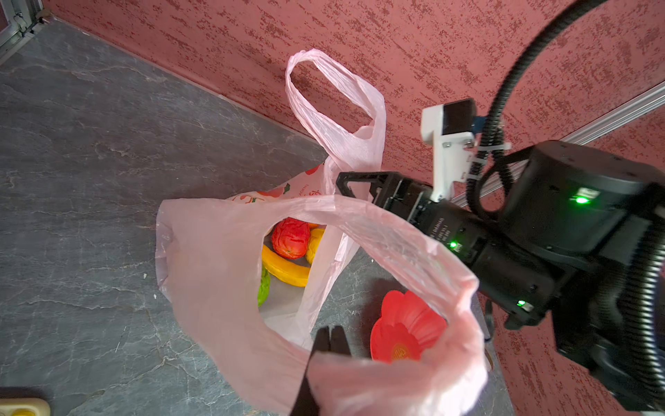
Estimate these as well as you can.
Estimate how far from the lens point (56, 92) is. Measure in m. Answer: 0.342
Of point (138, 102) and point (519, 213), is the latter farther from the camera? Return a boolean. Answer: false
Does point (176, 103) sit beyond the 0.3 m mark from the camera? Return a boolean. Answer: true
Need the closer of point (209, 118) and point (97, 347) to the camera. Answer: point (97, 347)
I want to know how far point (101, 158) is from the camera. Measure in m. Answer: 0.338
